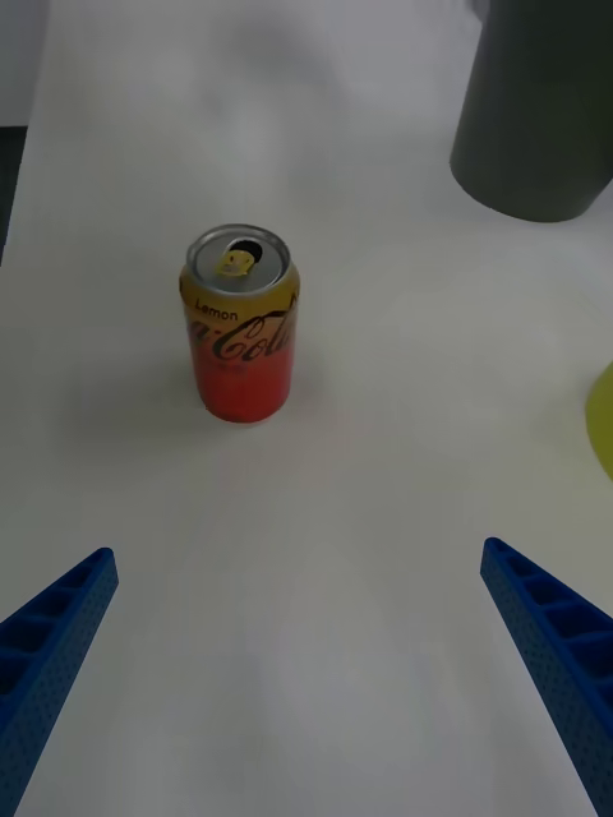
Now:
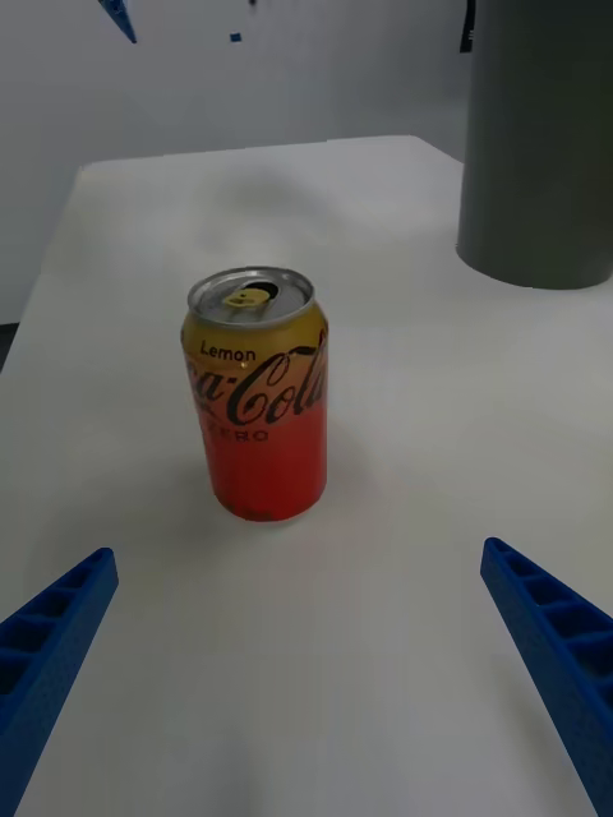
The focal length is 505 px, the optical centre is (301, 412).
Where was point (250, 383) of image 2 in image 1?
[232, 335]
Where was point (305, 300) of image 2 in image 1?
[283, 269]
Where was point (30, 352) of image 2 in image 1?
[33, 229]
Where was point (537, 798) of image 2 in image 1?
[389, 623]
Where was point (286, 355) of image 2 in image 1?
[262, 318]
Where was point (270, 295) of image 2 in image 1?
[254, 259]
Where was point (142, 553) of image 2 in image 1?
[140, 437]
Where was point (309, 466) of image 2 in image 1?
[275, 387]
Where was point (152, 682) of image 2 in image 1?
[148, 532]
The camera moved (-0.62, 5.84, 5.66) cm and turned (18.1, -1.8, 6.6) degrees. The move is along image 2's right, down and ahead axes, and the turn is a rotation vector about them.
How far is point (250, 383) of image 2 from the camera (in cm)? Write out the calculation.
Same point in image 1: (232, 335)
Lens distortion: small
With the camera's turn undone = (232, 335) rotated by (-18.1, 1.8, -6.6) degrees = (249, 503)
Disparity in y = 503 − 383 = 120 px
Pixels from centre = 503 − 412 = 91 px
Depth = (focal length × move down − pixels from centre × move ahead) ÷ disparity = (505 × 5.84 − 91 × 5.66) ÷ 120 = (2949.2 − 515.06) ÷ 120 = 2434.14 ÷ 120 = 20.3 cm
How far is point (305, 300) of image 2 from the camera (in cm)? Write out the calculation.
Same point in image 1: (283, 269)
Lens distortion: small
With the camera's turn undone = (283, 269) rotated by (-18.1, 1.8, -6.6) degrees = (293, 434)
Disparity in y = 434 − 300 = 134 px
Pixels from centre = 434 − 412 = 22 px
Depth = (focal length × move down − pixels from centre × move ahead) ÷ disparity = (505 × 5.84 − 22 × 5.66) ÷ 134 = (2949.2 − 124.52) ÷ 134 = 2824.68 ÷ 134 = 21.1 cm
